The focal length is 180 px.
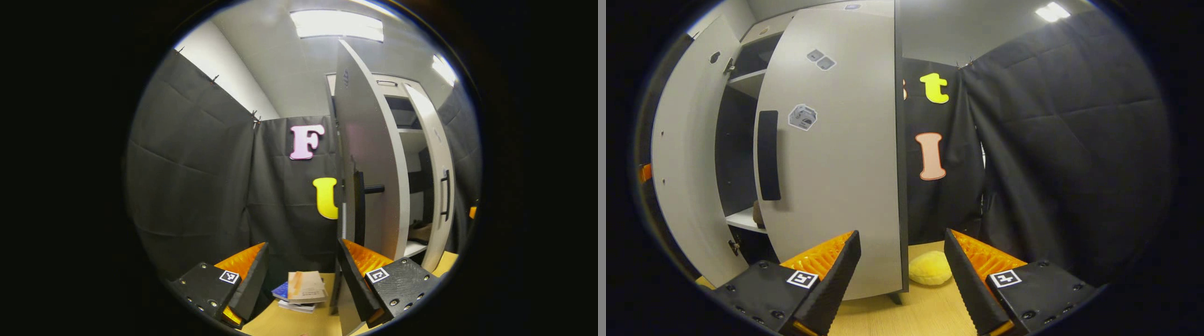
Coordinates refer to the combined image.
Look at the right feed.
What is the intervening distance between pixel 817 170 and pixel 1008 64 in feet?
3.512

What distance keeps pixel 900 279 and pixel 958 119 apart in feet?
3.486

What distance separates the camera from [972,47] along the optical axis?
101.8 centimetres

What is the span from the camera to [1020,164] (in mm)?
749

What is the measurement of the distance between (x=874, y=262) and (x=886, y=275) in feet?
0.212

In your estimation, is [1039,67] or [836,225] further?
[1039,67]

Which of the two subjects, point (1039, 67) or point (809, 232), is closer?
point (809, 232)

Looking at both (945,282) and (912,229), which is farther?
(912,229)

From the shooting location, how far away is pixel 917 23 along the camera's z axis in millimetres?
987

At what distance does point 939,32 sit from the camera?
100.1 centimetres

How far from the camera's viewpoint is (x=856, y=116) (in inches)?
10.98

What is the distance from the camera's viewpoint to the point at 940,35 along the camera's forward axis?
1.012 metres

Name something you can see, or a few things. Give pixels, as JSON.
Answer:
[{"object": "dark handle", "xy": [768, 163]}]

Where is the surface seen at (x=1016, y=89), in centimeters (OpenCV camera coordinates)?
(57.7, -45.0, 70.2)

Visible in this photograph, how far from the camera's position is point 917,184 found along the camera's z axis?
1060 mm

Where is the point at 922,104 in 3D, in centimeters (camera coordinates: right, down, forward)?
(11.4, -46.2, 107.3)

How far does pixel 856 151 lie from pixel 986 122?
0.934 metres

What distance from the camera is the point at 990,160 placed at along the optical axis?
0.982 meters
